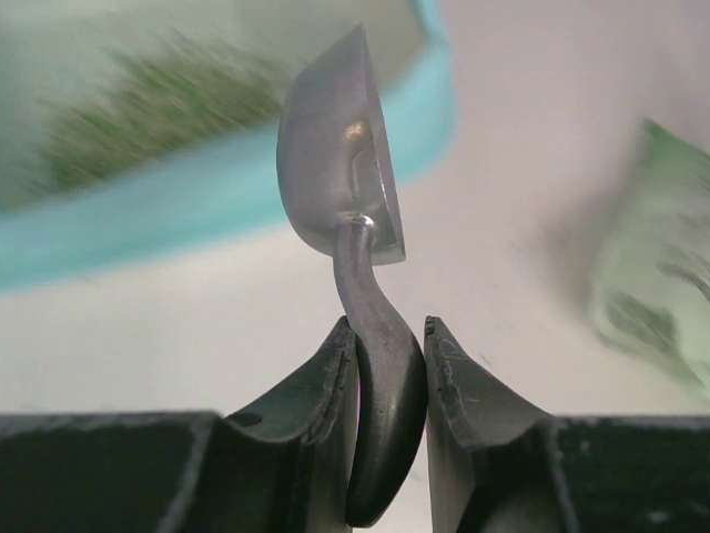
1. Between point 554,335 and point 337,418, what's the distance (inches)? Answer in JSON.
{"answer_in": 18.1}
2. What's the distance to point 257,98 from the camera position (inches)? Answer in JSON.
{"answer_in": 20.2}
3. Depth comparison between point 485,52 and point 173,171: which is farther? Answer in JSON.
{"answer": "point 485,52"}
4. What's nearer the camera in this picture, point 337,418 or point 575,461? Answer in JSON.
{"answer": "point 575,461"}
